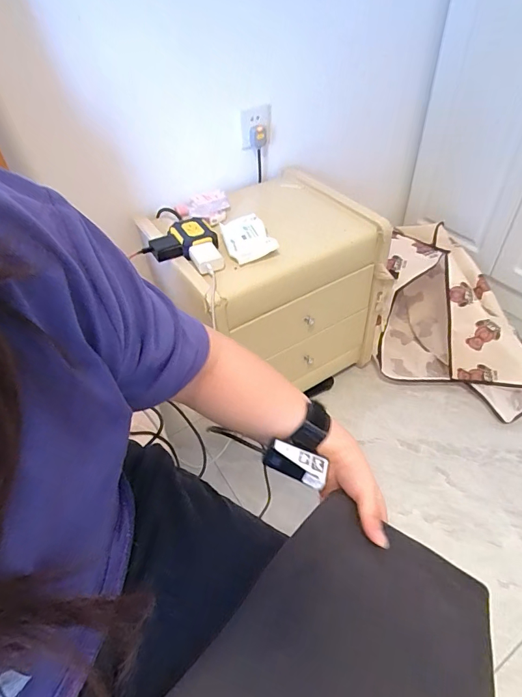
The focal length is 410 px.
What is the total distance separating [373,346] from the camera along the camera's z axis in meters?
1.199

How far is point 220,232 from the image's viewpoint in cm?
90.3

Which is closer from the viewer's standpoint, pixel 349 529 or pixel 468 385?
pixel 349 529

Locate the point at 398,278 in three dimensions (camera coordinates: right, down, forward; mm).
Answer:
(380, -194, 1126)

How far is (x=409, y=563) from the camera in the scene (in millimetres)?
414

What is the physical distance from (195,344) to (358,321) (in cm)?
78.5

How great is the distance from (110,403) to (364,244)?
0.759m

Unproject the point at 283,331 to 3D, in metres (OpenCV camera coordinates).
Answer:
(0.052, -0.040, 0.935)

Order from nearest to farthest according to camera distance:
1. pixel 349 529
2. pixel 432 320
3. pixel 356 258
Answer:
pixel 349 529 < pixel 356 258 < pixel 432 320

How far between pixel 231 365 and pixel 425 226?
125.2 centimetres

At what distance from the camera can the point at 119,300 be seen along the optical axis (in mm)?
274

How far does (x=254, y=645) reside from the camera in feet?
1.015

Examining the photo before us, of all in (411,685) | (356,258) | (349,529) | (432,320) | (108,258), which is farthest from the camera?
(432,320)

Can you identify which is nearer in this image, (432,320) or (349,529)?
(349,529)

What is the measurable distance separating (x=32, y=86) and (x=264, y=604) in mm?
1005

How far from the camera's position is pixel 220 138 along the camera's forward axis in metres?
1.097

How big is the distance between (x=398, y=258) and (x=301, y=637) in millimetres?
1025

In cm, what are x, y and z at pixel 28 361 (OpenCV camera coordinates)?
(-11.5, 0.6, 20.0)

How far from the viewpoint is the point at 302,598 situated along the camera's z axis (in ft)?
1.076

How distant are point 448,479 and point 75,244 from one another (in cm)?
102.2

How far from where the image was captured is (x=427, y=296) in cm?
135.6

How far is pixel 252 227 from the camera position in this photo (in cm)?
89.2
